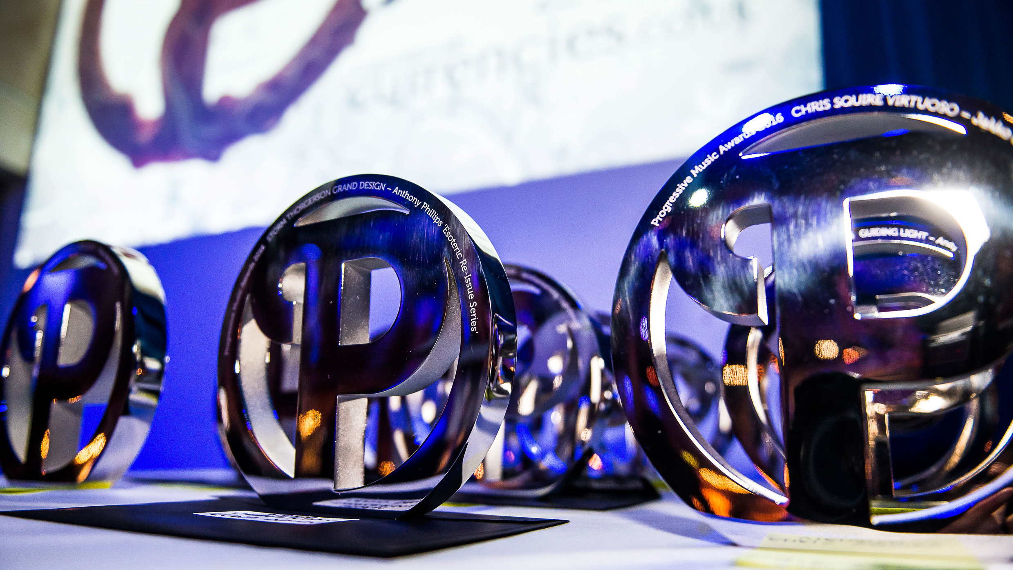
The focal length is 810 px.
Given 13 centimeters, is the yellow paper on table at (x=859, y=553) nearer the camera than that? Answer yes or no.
No.

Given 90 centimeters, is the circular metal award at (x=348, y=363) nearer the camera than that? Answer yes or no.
Yes.

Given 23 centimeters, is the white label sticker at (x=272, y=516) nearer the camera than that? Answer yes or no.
No.

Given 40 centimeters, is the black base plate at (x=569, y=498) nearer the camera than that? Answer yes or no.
No.

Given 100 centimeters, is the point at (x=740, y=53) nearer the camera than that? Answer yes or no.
Yes.

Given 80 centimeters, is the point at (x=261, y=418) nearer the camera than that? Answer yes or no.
Yes.

